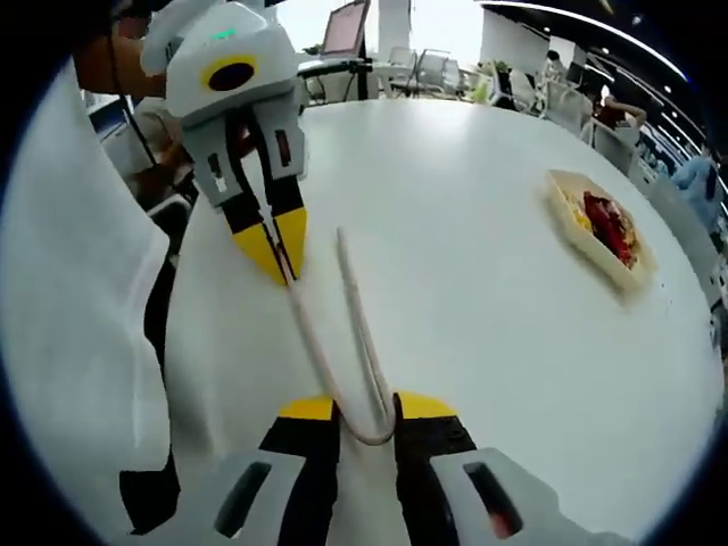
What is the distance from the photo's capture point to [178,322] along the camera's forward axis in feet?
0.480

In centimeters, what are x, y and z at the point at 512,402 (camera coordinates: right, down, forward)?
(8.7, 7.2, 11.3)

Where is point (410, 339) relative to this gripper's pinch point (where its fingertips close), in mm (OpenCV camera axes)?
(14, -21, 13)

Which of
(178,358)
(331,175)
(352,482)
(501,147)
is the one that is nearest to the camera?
(352,482)

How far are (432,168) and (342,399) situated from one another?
0.256 meters

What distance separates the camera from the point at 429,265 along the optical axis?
172 millimetres

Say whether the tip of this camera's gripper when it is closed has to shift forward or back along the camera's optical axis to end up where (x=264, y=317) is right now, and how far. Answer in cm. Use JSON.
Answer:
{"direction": "forward", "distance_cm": 2.2}

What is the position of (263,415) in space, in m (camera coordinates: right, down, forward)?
(-0.060, 0.077, 0.114)

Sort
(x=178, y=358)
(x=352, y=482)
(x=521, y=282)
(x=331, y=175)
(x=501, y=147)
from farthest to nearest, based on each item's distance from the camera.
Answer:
1. (x=501, y=147)
2. (x=331, y=175)
3. (x=521, y=282)
4. (x=178, y=358)
5. (x=352, y=482)

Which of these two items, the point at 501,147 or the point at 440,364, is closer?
the point at 440,364

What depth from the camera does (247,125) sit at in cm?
12.5

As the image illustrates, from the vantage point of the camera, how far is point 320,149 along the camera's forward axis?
29.1 centimetres

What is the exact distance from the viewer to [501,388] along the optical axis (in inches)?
4.68

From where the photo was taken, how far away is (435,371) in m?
0.129

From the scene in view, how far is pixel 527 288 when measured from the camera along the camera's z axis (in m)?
0.159

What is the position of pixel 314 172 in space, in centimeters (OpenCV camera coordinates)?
(-6.2, -12.7, 25.2)

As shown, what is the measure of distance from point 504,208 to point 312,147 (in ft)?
0.864

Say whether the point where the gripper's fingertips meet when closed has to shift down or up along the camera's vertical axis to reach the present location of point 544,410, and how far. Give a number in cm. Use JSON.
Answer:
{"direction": "down", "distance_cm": 2.6}

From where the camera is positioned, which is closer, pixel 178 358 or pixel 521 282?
pixel 178 358

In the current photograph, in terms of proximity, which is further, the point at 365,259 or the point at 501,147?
the point at 501,147

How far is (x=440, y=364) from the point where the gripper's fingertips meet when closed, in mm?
32

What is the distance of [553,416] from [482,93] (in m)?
4.090

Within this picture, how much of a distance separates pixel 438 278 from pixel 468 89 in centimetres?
460.4

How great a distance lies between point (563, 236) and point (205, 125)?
332mm

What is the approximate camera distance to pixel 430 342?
0.455ft

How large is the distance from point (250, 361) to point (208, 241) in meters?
0.136

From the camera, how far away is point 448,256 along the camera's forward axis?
0.177m
